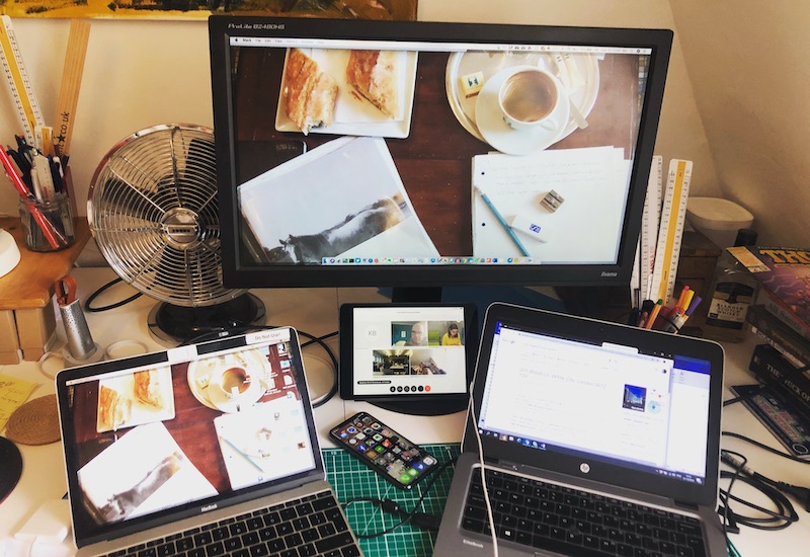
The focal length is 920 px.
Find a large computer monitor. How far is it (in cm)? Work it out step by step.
Position in the image: (431, 149)
Endpoints: (217, 153), (650, 149)
Span in the image = sqrt((650 - 217)^2 + (153 - 149)^2) = 433 px
Real span ≈ 55.0 cm
Distance from the camera = focal length * real span / span in the image = 920 * 55.0 / 433 = 116.9 cm
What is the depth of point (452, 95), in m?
1.15
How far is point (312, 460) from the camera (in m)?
1.12
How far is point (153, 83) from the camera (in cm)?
143.3
